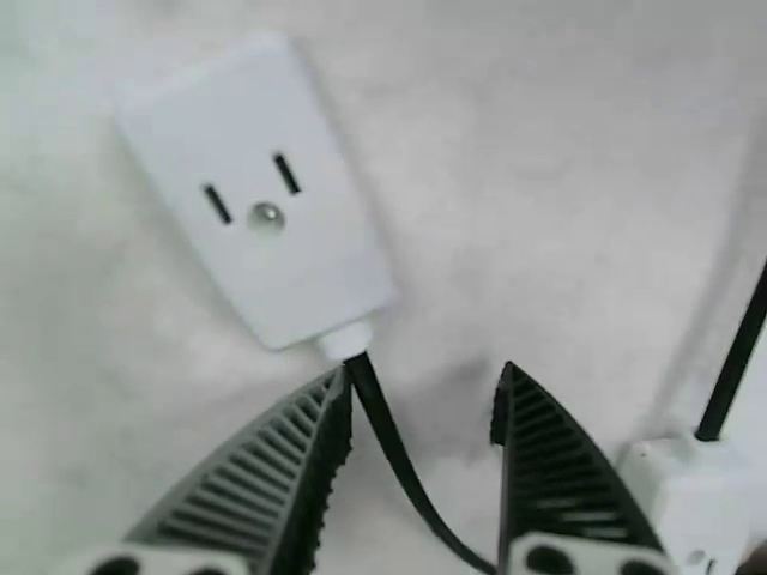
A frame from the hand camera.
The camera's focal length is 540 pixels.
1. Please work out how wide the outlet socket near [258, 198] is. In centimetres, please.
3 cm or so.
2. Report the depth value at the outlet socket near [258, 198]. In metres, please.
It's 0.10 m away.
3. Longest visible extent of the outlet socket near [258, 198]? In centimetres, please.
6 cm or so.
